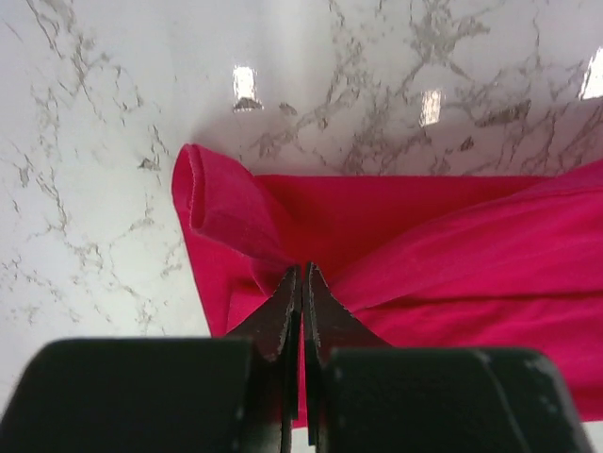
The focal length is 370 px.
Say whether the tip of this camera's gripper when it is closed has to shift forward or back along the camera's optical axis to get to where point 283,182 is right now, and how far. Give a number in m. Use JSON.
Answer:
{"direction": "forward", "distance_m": 0.043}

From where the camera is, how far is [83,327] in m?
0.252

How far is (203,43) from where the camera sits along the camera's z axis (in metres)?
0.169

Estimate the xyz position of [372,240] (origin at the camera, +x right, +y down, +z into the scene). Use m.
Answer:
(0.035, 0.006, 0.196)

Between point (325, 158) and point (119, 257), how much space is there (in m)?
0.139

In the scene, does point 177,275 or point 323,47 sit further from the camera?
point 177,275

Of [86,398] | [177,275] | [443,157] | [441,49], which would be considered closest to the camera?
[86,398]

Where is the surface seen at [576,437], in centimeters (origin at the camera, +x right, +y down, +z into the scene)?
(2.1, 1.7, 2.9)

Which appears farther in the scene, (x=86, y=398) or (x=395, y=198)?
(x=395, y=198)

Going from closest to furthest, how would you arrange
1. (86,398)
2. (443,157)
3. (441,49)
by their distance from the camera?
(86,398)
(441,49)
(443,157)

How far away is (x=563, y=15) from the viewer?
15.9 centimetres

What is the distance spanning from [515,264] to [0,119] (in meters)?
0.282

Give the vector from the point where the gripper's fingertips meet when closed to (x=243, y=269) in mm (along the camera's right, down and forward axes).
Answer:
(-35, 5, 65)

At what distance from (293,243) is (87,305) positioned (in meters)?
0.154

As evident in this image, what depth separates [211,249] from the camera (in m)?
0.211

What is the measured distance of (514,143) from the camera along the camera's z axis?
185 mm

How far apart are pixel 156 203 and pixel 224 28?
0.098 m

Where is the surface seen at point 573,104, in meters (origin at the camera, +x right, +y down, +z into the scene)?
(0.128, -0.059, 0.175)

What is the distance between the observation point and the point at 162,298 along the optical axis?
23.8 cm

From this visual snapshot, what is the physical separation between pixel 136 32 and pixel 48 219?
0.395 feet

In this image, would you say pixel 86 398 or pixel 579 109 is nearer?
pixel 86 398

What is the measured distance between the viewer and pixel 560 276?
0.207 m

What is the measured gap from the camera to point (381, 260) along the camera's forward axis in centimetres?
17.0

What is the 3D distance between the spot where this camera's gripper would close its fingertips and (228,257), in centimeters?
7.6

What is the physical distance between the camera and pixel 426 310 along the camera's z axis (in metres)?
0.212

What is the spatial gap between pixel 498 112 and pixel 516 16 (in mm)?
41

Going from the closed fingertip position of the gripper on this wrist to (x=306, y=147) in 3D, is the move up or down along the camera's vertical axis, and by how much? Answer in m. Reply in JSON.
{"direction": "up", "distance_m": 0.060}
